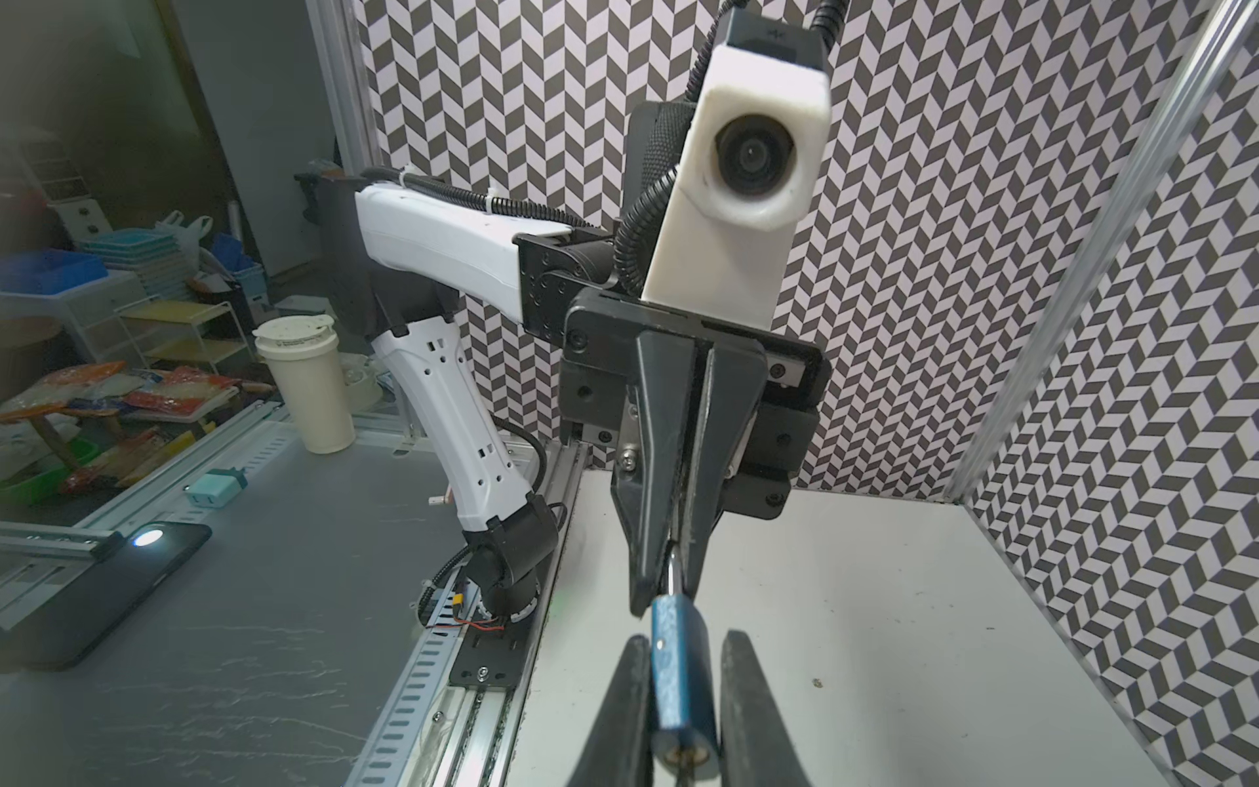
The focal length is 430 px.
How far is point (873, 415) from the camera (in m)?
0.796
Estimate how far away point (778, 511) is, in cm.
18.0
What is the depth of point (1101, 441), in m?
0.621
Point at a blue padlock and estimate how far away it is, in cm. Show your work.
Pixel: (680, 667)
Endpoints: (652, 685), (711, 685)
Apparent span = 711 − 652 = 59 px
Physical span ≈ 1.0 cm
Depth = focal length × physical span / apparent span = 430 × 1.0 / 59 = 7.3 cm
